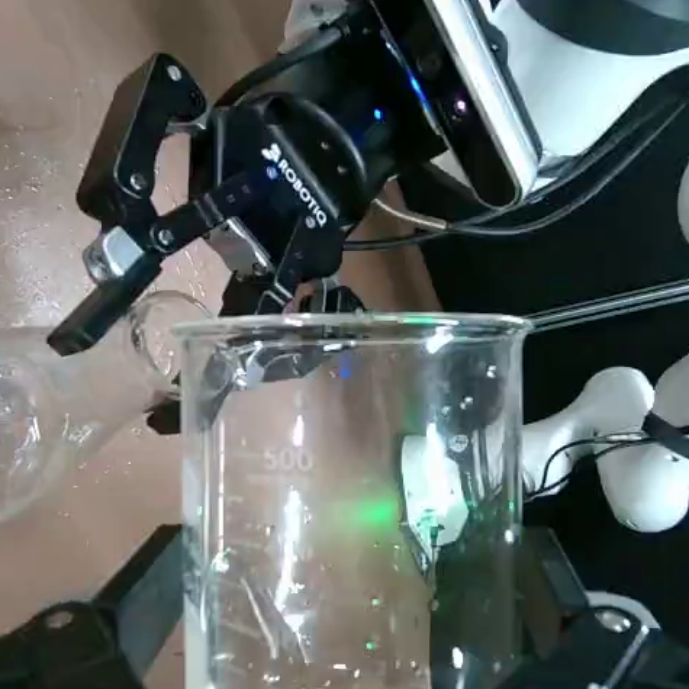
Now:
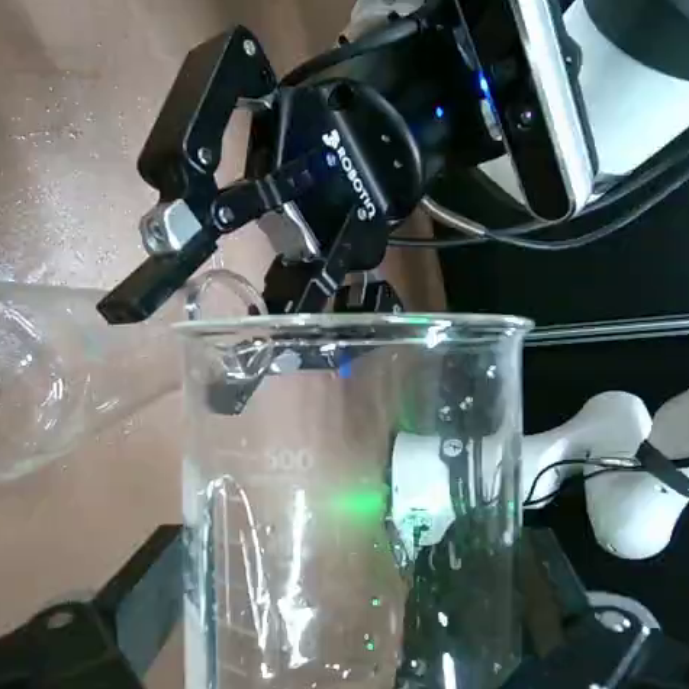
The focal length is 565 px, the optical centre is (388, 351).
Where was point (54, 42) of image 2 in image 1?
[4, 101]
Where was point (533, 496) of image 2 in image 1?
[546, 482]
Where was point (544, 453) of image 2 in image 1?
[552, 438]
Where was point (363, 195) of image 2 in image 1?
[311, 203]
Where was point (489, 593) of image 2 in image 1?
moved
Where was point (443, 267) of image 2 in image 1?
[431, 267]
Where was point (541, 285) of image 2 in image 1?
[530, 271]
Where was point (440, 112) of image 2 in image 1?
[378, 114]
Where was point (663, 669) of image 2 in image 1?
on the gripper
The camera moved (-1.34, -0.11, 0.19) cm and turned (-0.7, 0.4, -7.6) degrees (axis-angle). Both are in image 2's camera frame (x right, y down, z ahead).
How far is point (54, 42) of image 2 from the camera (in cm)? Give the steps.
In image 1: (4, 101)
Lens distortion: small
With the camera's turn undone = (4, 101) rotated by (0.7, -0.4, 7.6) degrees = (33, 42)
Parallax in x = 33 - 54 = -21 px
Pixels from centre = 33 - 388 = -355 px
Depth = (focal length · move right - pixels from centre · move ahead) / parallax = (565 · (-1.34) - (-355) · 0.19) / (-21) = (-757.1 - (-67.45)) / (-21) = -689.65 / (-21) = 32.8 cm
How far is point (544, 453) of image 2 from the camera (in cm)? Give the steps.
In image 1: (552, 438)
Lens distortion: small
With the camera's turn undone = (552, 438) rotated by (0.7, -0.4, 7.6) degrees = (535, 451)
Parallax in x = 535 - 544 = -9 px, too small to triangulate
Depth by eye ≈ 83.0 cm
